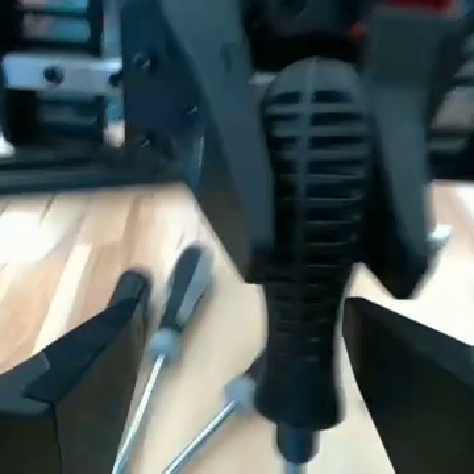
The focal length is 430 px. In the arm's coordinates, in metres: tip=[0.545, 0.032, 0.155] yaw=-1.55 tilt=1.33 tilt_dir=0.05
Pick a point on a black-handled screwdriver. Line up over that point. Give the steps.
Black-handled screwdriver: pixel (310, 198)
Going straight down, the gripper lands at: (245, 310)
Offset right in the picture ≈ 0.014 m
Offset up in the picture ≈ -0.008 m (as if seen from straight overhead; perspective puts the point's pixel above the landing spot)
Picture right, in the arm's axes = (cos(yaw), sin(yaw)) = (cos(-1.55), sin(-1.55)) = (0.021, -1.000)
Picture up, in the arm's axes = (-sin(yaw), cos(yaw)) = (1.000, 0.021)
Move = offset right × picture right + offset up × picture up = 0.014 × (0.021, -1.000) + (-0.008) × (1.000, 0.021) = (-0.008, -0.014) m
Goal = tip + move = (0.545, 0.032) + (-0.008, -0.014) = (0.537, 0.018) m
Length of the move = √((-0.008)² + (-0.014)²) = 0.016 m
Lined up already (within 0.02 m)? 0.016 < 0.02, so yes
